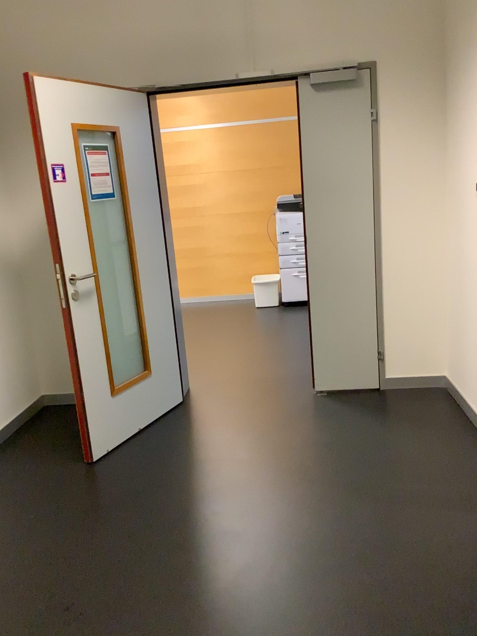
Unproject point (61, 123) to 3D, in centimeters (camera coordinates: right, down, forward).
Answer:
(-89, -97, 284)

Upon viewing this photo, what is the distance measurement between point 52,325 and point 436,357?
2608 mm

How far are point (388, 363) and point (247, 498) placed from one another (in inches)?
64.3

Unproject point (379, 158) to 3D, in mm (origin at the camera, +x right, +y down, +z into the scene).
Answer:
(868, -982, 3488)

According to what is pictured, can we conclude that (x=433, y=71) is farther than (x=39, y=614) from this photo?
Yes

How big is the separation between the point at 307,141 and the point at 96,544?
2517 mm

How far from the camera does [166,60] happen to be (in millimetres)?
3471

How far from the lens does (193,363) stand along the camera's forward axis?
4.72m

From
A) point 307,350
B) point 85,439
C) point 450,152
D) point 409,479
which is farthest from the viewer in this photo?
point 307,350

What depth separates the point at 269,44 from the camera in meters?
3.38

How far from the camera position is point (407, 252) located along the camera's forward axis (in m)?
3.61

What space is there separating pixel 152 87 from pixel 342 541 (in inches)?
108

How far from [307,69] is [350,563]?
269 cm

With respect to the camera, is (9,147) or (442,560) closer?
(442,560)

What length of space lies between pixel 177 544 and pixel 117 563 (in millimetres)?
241

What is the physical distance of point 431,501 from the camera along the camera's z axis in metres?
2.43

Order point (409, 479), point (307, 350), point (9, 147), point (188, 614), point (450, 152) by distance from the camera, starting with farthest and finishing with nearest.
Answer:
point (307, 350)
point (9, 147)
point (450, 152)
point (409, 479)
point (188, 614)

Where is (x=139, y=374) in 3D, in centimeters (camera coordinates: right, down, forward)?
(-61, 35, 353)

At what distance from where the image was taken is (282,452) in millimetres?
3046

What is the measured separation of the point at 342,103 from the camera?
341 cm

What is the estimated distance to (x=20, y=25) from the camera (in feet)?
11.5

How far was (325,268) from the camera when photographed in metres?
3.67

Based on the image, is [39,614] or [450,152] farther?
[450,152]
